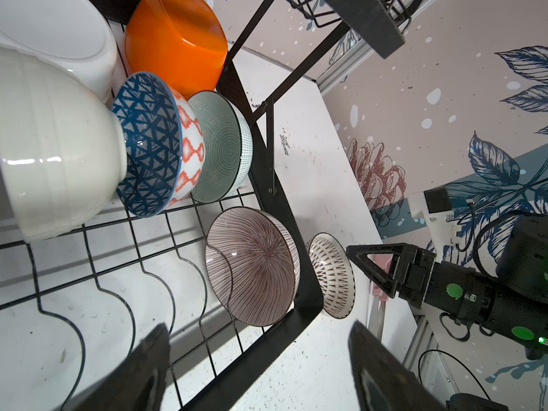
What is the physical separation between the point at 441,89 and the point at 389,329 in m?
0.55

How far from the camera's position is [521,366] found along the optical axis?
1.911 feet

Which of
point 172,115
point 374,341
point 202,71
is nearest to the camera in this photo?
point 374,341

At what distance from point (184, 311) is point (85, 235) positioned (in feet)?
0.38

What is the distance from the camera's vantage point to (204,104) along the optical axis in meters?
0.24

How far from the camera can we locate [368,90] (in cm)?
70.7

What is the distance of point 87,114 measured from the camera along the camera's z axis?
132 mm

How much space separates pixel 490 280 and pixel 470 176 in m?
0.40

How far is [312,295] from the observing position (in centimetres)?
30.8

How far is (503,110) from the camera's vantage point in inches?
20.90

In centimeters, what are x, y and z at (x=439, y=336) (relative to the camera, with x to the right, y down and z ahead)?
(45.4, 34.0, 68.1)

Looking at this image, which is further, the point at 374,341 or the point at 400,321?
the point at 400,321

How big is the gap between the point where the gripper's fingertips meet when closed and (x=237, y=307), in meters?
0.17

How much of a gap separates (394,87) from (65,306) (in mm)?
796

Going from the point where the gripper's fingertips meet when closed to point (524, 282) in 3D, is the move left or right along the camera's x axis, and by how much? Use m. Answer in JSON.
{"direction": "right", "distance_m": 0.251}

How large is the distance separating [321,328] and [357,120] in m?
0.59

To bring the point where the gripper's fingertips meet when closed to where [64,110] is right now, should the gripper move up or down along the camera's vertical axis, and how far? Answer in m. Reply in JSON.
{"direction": "up", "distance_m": 0.098}

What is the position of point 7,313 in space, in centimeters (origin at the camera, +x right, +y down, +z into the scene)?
(-19.1, 7.3, 15.3)

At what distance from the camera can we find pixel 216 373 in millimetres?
241

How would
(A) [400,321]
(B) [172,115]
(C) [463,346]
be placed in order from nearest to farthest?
(B) [172,115] < (A) [400,321] < (C) [463,346]

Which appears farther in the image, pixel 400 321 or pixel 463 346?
pixel 463 346

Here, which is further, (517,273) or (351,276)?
(351,276)

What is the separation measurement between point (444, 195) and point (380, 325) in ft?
0.96

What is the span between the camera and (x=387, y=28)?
16.4 cm

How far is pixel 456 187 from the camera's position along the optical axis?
0.60m

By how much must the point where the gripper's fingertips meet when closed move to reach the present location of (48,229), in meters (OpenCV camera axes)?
(-0.128, -0.035, 0.034)

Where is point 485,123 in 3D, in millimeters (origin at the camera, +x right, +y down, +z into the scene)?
(474, -174, 552)
